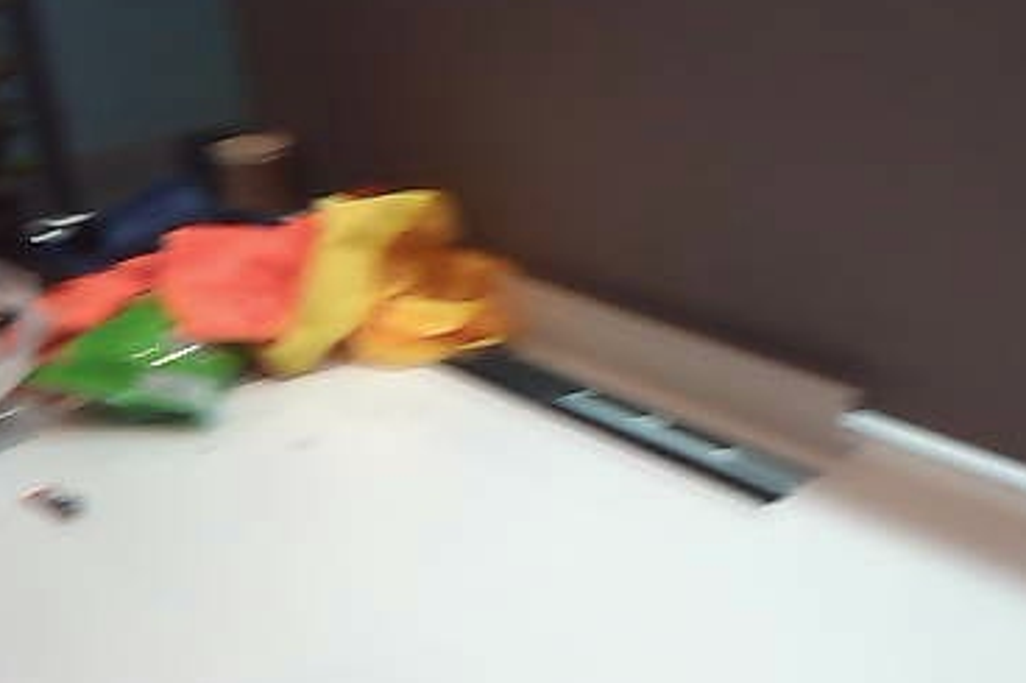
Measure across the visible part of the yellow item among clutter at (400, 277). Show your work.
Real size ≈ 17.9 cm
Edge pixels: (304, 286), (507, 269)
Size in pixels = sqrt((507 - 304)^2 + (286 - 269)^2) = 204 px
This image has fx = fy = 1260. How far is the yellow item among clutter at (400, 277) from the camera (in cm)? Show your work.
Distance = focal length * real size / size in pixels = 1260 * 17.9 / 204 = 110.6 cm
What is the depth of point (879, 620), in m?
0.742
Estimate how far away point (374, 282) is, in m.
1.067
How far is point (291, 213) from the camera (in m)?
1.304
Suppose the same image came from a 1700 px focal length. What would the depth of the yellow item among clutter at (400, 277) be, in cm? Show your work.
Distance = focal length * real size / size in pixels = 1700 * 17.9 / 204 = 149.2 cm
